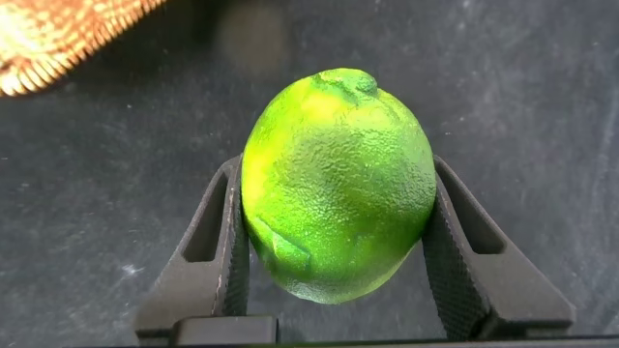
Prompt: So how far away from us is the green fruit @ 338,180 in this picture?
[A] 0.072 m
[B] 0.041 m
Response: A

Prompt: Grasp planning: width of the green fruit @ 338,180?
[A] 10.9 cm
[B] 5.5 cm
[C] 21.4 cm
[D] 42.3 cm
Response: B

